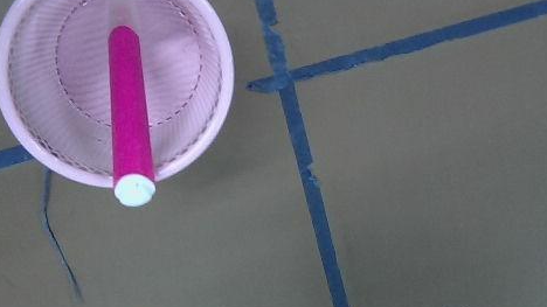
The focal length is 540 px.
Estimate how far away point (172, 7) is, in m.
0.294
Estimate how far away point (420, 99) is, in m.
0.338
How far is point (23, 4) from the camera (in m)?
0.198
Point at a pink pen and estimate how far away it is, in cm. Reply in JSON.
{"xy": [133, 178], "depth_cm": 20.2}
